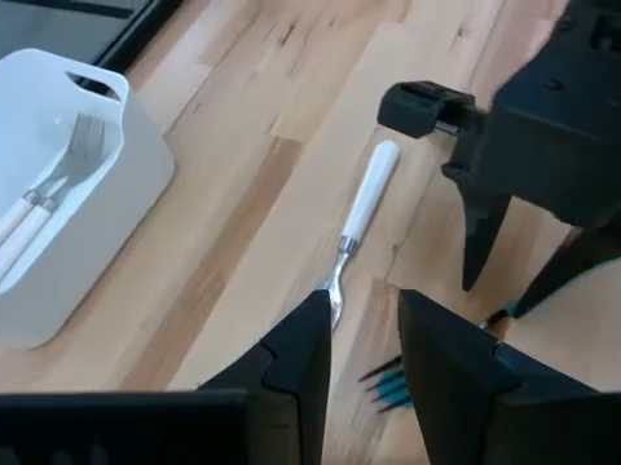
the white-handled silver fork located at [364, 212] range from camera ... 29 centimeters
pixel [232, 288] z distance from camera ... 29 centimeters
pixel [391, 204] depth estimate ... 29 centimeters
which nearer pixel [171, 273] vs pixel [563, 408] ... Pixel [563, 408]
